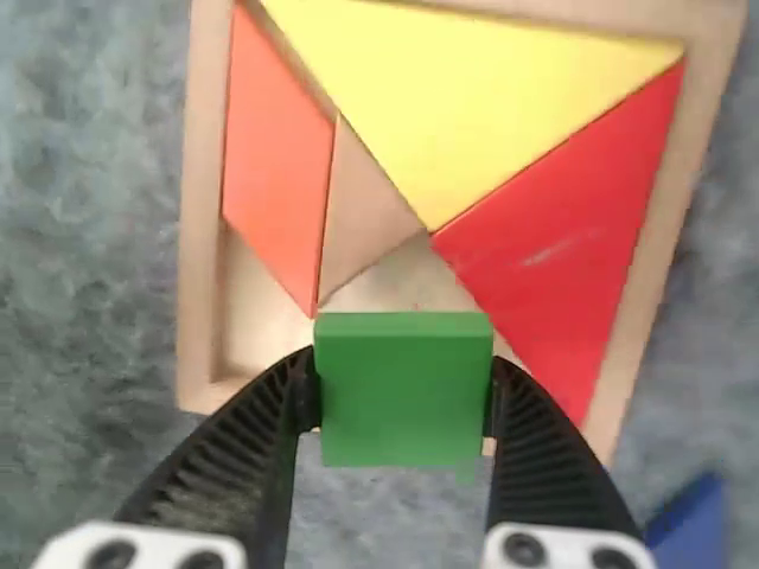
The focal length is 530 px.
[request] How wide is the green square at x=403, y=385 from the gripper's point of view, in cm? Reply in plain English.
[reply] In reality, the green square at x=403, y=385 is 3.8 cm wide.
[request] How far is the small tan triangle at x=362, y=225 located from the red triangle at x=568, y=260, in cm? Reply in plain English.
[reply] As the crow flies, the small tan triangle at x=362, y=225 to the red triangle at x=568, y=260 is 5.2 cm.
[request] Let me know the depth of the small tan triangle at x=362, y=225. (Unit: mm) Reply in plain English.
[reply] From the lens, the small tan triangle at x=362, y=225 is about 136 mm away.
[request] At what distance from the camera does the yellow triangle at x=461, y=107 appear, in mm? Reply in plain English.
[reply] Seen from the camera, the yellow triangle at x=461, y=107 lies at a depth of 126 mm.
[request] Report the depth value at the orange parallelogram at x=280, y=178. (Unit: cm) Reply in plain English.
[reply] The camera sees the orange parallelogram at x=280, y=178 at a depth of 13.3 cm.
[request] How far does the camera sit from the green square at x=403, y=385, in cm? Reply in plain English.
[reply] The green square at x=403, y=385 has a depth from the camera of 11.7 cm.
